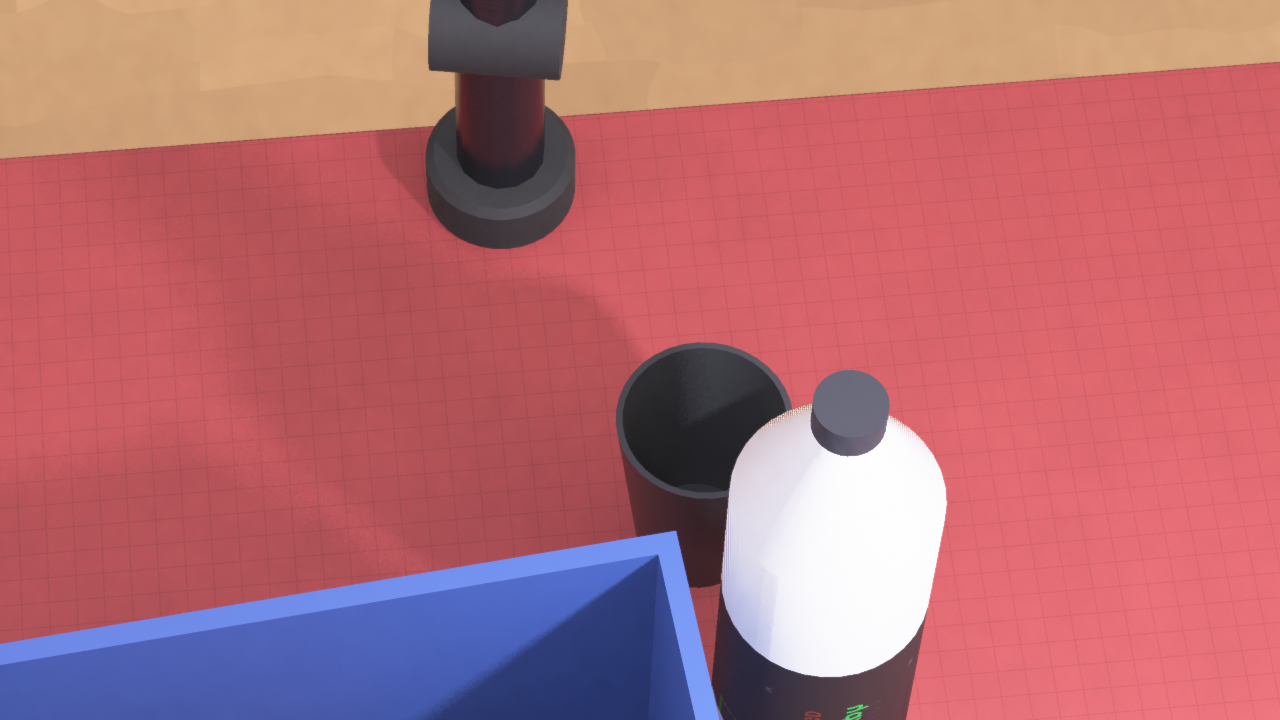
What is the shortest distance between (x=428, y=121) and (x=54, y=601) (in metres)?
1.106

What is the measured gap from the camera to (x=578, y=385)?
194.3 centimetres

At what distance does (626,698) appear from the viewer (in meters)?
1.770

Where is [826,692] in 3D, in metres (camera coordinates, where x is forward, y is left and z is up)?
(1.714, -0.078, -0.139)

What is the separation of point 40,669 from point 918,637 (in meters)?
0.369

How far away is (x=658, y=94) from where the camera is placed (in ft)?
9.710

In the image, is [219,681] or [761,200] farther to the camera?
[761,200]

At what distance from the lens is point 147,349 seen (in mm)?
1947

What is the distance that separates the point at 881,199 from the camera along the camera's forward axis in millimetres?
1998

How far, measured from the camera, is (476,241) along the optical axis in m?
1.972

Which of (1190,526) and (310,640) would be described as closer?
(310,640)

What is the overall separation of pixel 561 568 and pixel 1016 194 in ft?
1.459

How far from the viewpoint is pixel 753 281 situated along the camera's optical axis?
1.974 m

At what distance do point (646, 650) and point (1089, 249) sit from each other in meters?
0.378

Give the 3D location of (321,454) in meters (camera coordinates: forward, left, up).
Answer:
(1.922, 0.150, -0.044)

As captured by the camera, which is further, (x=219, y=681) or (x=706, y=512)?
(x=706, y=512)

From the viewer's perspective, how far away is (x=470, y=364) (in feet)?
6.389
